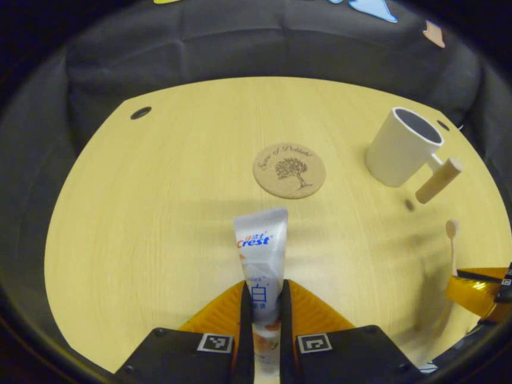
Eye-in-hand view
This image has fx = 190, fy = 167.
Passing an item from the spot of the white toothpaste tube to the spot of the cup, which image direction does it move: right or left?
right
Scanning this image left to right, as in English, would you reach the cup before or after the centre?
after
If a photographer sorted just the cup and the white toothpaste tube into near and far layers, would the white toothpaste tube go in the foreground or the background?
the foreground
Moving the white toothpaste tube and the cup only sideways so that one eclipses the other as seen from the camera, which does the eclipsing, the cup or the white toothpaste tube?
the white toothpaste tube
